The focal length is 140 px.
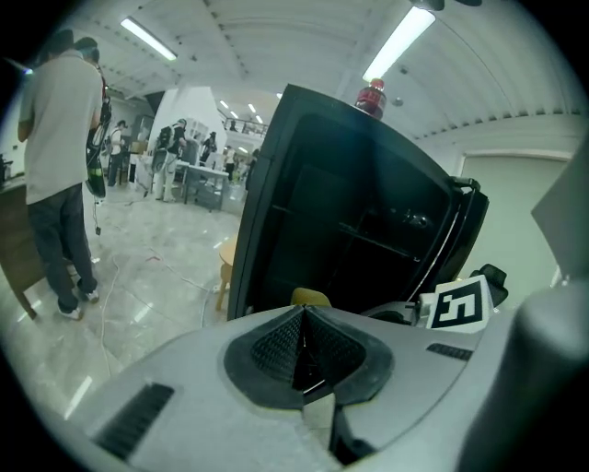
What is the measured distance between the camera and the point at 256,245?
0.208m

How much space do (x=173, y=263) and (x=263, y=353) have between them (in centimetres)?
150.2

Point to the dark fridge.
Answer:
[369, 211]

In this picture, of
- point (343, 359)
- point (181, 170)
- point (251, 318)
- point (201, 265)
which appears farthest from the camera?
point (181, 170)

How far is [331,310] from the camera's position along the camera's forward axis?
0.095 metres

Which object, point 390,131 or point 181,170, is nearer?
point 390,131

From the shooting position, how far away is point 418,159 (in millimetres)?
159

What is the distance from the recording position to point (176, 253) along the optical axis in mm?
1140

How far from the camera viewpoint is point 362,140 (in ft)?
0.550

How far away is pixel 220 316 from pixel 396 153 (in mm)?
1139

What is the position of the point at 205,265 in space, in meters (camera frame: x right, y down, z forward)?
(-0.894, 0.290, 1.186)

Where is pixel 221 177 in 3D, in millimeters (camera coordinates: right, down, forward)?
(-1500, -1124, 2401)

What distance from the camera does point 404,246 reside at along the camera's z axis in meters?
0.266

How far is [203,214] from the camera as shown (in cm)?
219.3

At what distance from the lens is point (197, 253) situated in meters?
1.294

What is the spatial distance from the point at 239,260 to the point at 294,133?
8.03 inches

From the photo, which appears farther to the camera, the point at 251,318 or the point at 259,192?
the point at 259,192

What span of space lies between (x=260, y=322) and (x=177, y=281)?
1.279m
